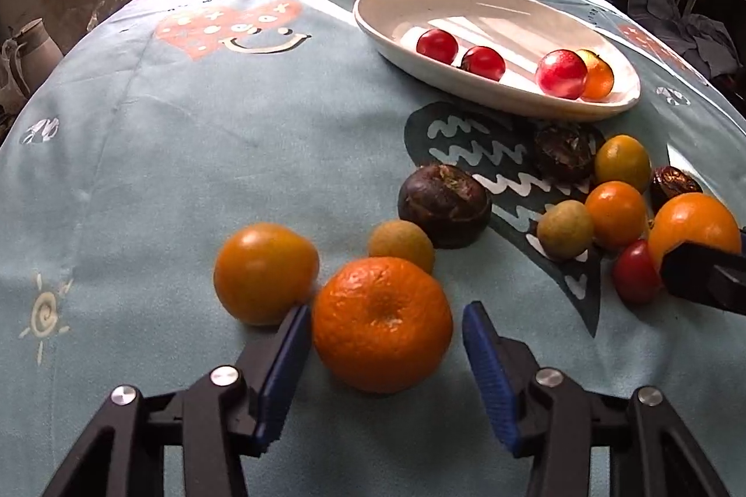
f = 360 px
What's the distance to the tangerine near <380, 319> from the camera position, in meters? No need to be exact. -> 0.10 m
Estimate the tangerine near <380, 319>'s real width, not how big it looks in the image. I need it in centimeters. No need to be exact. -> 4 cm
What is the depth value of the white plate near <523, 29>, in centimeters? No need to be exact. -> 34 cm
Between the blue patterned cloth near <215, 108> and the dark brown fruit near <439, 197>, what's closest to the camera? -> the dark brown fruit
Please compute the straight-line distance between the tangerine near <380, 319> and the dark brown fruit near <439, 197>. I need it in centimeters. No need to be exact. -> 7 cm
